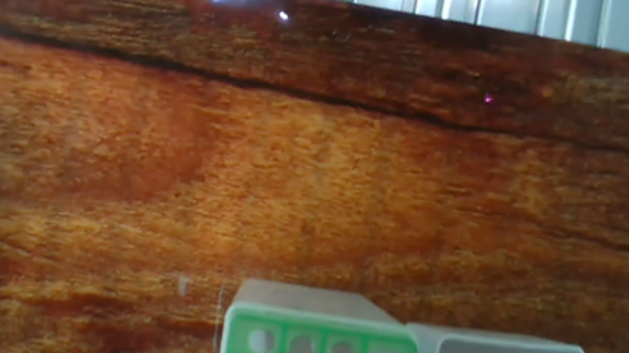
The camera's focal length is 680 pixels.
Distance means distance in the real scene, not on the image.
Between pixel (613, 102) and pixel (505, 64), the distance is 7.2 cm.
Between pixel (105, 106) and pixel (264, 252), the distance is 13.8 cm.
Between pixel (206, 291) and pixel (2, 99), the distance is 17.9 cm.
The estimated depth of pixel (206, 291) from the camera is 43.0 cm.
